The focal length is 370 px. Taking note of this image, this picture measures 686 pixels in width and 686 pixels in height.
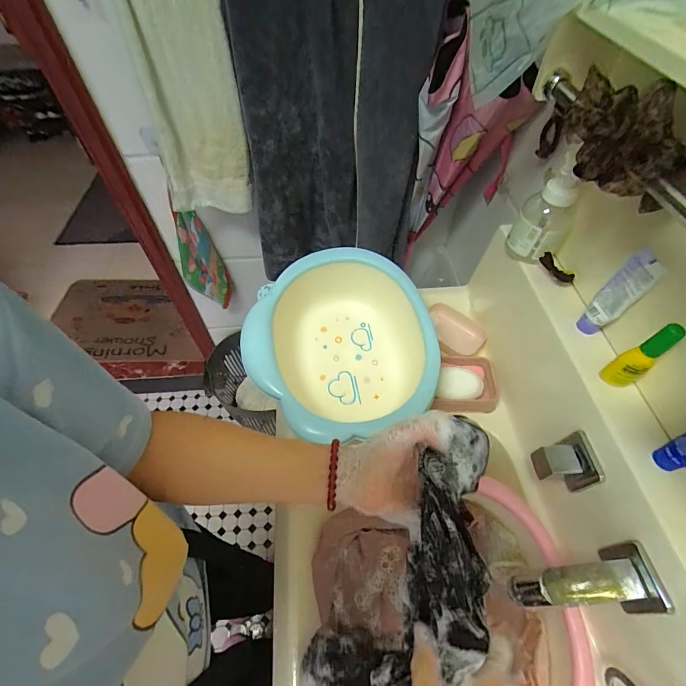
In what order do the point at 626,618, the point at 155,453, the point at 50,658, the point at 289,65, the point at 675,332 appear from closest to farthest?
1. the point at 50,658
2. the point at 155,453
3. the point at 675,332
4. the point at 626,618
5. the point at 289,65

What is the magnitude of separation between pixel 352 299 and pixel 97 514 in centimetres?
49.2

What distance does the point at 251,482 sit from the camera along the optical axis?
337mm

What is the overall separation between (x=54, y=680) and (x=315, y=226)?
882 mm

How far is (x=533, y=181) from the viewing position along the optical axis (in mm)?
635

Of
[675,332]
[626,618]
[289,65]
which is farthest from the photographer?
[289,65]

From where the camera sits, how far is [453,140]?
66.2 cm

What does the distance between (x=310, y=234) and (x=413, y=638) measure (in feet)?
2.776

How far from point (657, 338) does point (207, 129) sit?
74.6 cm

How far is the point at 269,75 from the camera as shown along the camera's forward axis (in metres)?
0.630

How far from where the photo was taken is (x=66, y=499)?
22.1cm

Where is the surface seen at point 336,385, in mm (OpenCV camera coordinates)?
(-10, 70, 614)

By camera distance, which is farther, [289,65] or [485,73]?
[289,65]

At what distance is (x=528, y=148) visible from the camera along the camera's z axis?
637mm

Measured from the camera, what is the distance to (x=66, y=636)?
189mm

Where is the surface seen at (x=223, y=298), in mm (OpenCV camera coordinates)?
(-356, -133, 1099)

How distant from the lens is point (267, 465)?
0.342m

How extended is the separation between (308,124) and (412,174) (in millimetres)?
230

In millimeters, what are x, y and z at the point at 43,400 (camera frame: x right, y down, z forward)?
(-178, 34, 220)

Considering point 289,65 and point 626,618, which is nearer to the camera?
point 626,618

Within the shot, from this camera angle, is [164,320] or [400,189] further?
[164,320]

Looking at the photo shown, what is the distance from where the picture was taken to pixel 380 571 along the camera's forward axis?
432mm

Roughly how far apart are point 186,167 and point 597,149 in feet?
2.357
